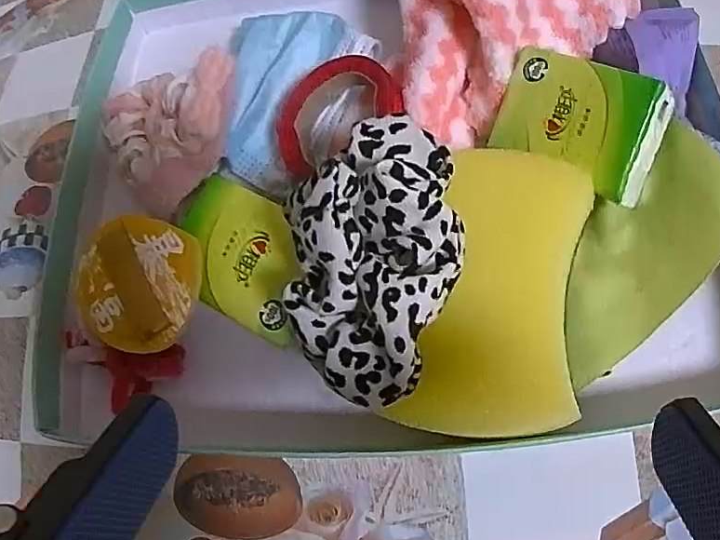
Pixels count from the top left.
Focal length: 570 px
### If someone behind the camera can't find the leopard-print scrunchie near (x=372, y=246), should I say check to the left or right of the yellow ball?
right

### If the yellow sponge and the leopard-print scrunchie near (x=372, y=246) were swept rightward together in the camera's view, which of the yellow sponge or the leopard-print scrunchie near (x=372, y=246) would be at the back, liable to be bumped from behind?
the leopard-print scrunchie

### To reach the yellow sponge from the image centre, should the gripper move away from or towards the image's left edge?
away from

### If the robot must leave behind whichever item appears nearer the bottom of the photo, which of the blue mask or the yellow sponge does it take?
the blue mask

### Which half of the photo should I crop off to keep the yellow ball, right or left?
right

### Which of the pink scrunchie near (x=167, y=134) or the yellow ball survives longer if the picture is cropped downward from its top?
the yellow ball

